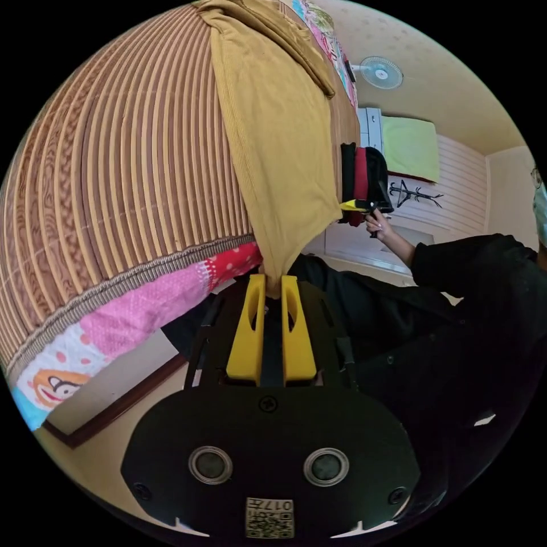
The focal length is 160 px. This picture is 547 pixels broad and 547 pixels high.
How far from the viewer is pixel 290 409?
0.045 m

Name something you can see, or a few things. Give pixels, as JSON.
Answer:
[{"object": "bamboo mat", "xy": [125, 171]}]
